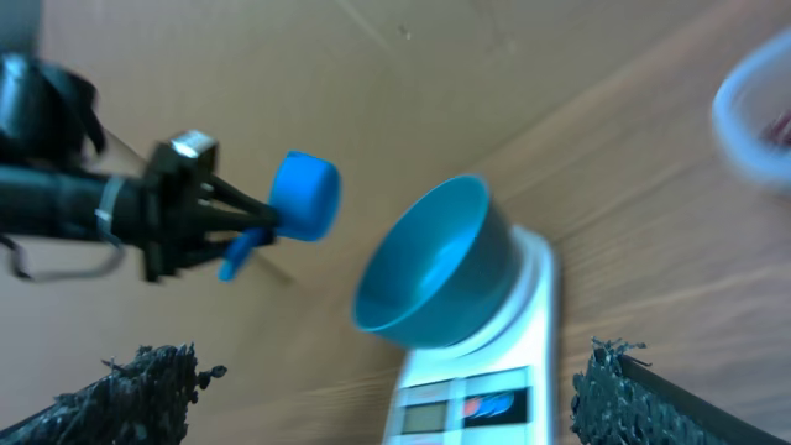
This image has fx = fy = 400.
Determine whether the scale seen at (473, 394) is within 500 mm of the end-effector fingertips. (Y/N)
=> Y.
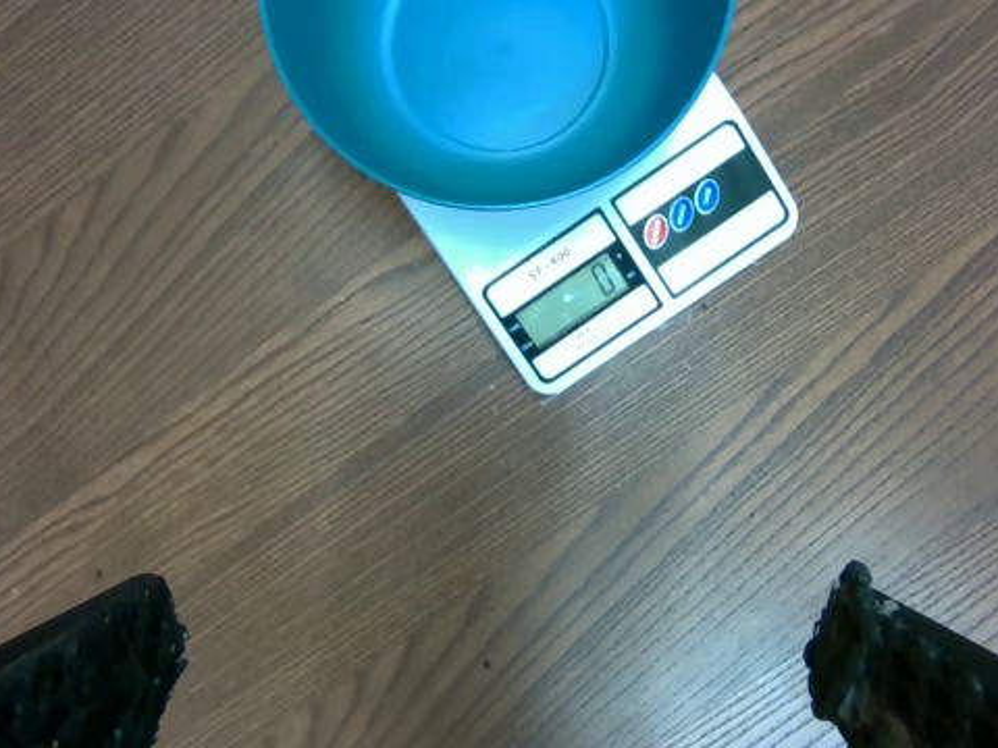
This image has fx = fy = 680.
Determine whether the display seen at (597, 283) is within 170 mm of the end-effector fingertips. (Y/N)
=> N.
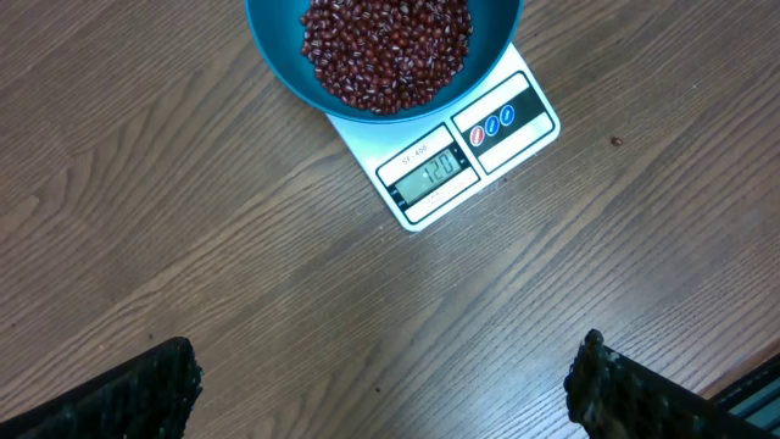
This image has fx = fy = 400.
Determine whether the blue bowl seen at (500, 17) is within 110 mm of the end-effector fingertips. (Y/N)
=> N.
